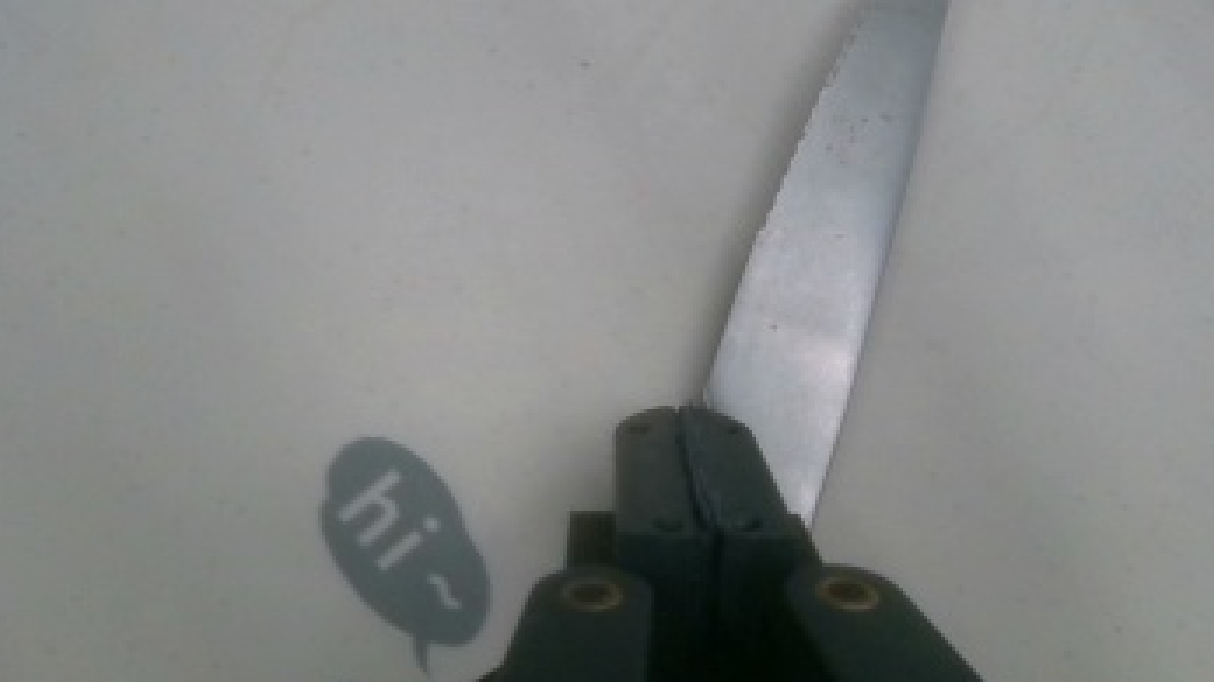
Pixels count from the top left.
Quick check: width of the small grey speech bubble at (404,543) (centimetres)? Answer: 1.8 cm
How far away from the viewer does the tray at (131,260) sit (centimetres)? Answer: 11.2 cm
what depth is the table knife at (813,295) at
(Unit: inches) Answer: 4.0 in
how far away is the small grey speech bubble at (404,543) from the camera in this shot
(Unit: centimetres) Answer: 11.1 cm
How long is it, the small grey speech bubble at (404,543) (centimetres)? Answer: 3.3 cm
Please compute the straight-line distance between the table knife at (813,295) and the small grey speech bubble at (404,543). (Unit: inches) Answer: 2.7 in
